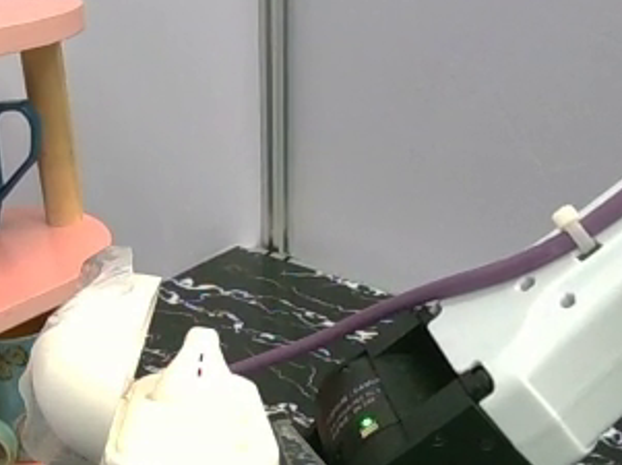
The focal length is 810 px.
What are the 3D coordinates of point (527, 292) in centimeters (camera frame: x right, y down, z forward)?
(7.4, 2.2, 29.0)

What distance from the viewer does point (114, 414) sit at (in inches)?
4.01

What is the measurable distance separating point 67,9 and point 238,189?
556 millimetres

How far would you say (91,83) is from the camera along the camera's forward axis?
0.814 m

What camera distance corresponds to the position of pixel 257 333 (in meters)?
0.854

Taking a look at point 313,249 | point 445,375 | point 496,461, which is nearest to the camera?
point 496,461

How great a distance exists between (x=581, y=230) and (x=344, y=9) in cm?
70.7

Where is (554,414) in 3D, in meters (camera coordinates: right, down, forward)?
(0.081, 0.061, 0.276)

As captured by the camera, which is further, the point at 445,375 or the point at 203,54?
the point at 203,54

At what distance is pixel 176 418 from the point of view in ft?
0.351

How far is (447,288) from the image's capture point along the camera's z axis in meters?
0.316

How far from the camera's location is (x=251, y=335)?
850 millimetres

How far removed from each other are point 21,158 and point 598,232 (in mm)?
497

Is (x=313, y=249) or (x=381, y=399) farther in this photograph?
(x=313, y=249)

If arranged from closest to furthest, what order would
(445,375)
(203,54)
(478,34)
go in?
(445,375)
(478,34)
(203,54)

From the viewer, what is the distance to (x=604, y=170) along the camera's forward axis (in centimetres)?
83.6

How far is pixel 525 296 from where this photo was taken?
289 mm

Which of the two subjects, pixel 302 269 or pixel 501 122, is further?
pixel 302 269

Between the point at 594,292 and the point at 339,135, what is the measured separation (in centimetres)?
74.9

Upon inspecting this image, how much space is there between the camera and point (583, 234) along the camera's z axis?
0.944 feet

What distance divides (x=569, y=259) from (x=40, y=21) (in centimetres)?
33.8

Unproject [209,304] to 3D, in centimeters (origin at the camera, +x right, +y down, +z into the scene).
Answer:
(-11.6, 8.3, 91.4)

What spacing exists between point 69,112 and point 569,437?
44.3 cm
